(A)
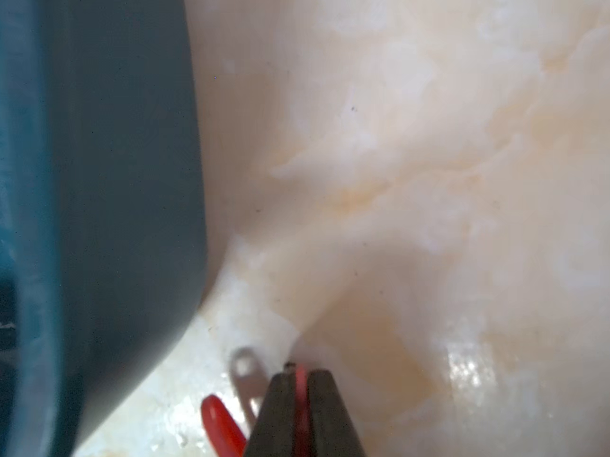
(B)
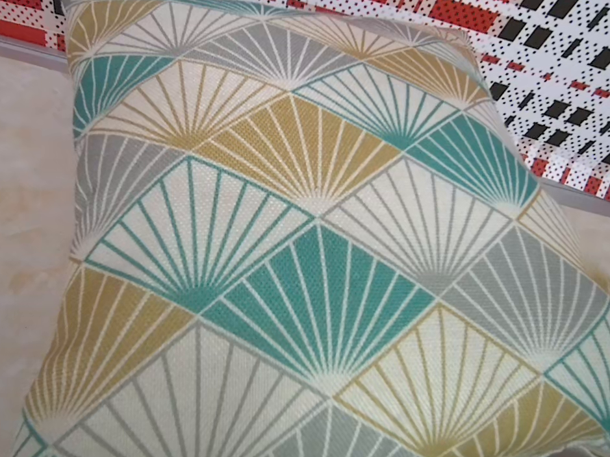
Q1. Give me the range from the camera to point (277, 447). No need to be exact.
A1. Approximately 199 mm.

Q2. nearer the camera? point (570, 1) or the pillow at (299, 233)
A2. That's the pillow at (299, 233).

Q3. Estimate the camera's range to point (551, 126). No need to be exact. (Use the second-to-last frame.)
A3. Roughly 88 mm from the viewpoint.

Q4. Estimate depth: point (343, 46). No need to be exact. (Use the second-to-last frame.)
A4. Point (343, 46) sits about 94 mm away.

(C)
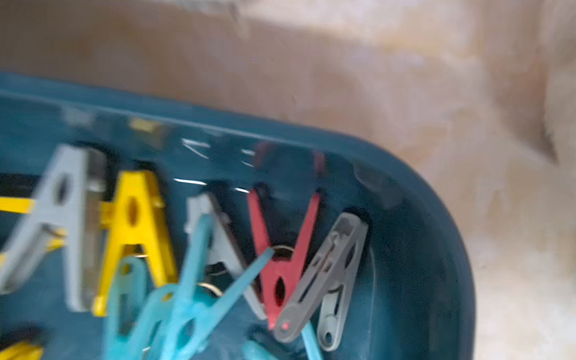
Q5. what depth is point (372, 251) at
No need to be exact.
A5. The depth is 155 mm.

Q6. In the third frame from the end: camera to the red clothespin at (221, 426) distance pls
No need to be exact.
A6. I'd say 97 mm.

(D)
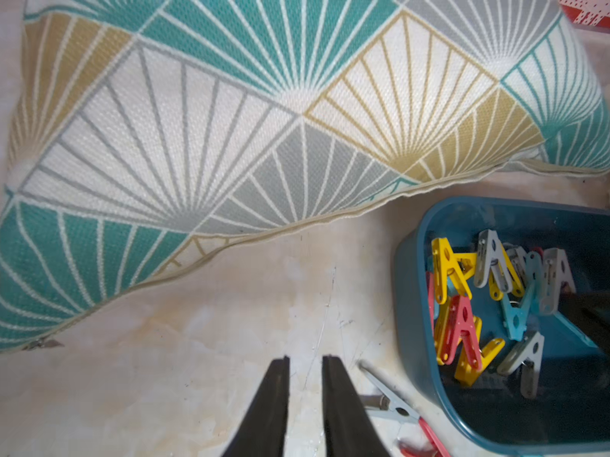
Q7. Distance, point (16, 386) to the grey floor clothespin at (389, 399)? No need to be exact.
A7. ~276 mm

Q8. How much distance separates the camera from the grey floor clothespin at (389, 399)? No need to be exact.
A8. I'd say 208 mm.

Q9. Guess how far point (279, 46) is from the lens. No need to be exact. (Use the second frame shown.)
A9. Approximately 292 mm.

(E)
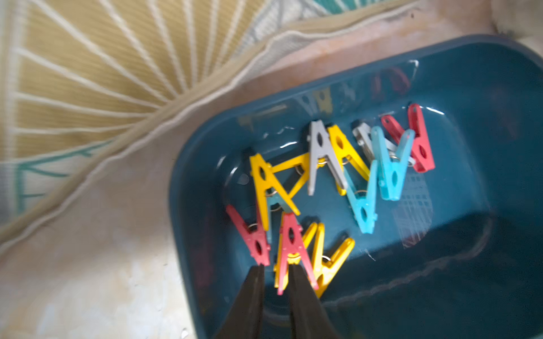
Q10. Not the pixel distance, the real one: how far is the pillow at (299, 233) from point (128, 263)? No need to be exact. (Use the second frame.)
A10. ~84 mm

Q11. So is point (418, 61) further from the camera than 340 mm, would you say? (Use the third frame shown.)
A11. no

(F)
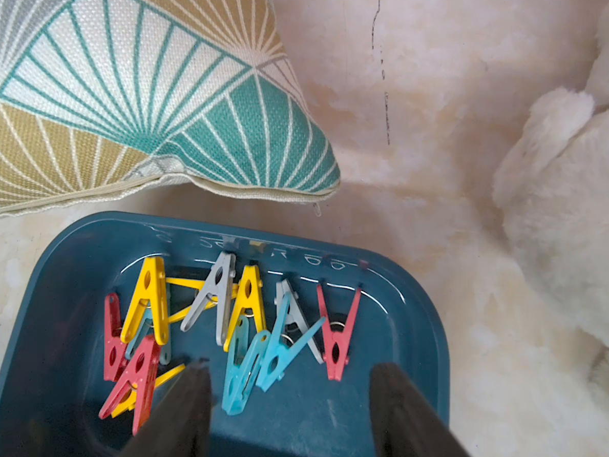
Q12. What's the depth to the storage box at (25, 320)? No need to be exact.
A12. It's 206 mm away.

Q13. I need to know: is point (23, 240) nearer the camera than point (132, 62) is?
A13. no

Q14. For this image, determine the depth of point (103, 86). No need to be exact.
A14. 150 mm.

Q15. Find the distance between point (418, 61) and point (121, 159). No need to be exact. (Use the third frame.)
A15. I get 139 mm.

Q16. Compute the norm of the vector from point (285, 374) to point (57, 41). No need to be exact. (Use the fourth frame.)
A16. approx 148 mm

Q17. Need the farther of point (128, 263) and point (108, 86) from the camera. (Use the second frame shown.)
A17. Point (108, 86) is further away.

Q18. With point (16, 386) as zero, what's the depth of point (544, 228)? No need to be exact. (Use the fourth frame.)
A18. Point (544, 228) is farther by 73 mm.

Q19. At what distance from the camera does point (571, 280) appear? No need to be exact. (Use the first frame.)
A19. Estimated at 89 mm.

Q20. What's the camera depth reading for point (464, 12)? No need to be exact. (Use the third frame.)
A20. I'd say 168 mm.

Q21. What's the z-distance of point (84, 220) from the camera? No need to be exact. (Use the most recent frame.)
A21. Around 214 mm.

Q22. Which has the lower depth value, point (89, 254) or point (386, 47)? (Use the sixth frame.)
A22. Point (89, 254) is the nearer one.

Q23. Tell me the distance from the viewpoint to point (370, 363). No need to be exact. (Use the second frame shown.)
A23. Point (370, 363) sits about 216 mm away.

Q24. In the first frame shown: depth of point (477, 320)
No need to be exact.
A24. I'd estimate 93 mm.

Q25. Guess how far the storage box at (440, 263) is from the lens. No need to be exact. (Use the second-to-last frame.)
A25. The depth is 162 mm.

